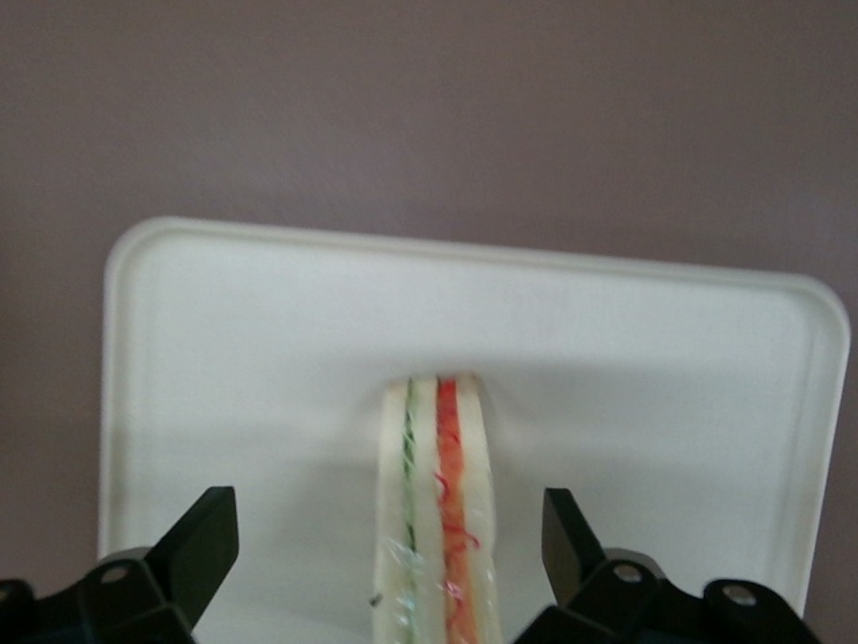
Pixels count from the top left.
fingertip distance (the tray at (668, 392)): 17.8 centimeters
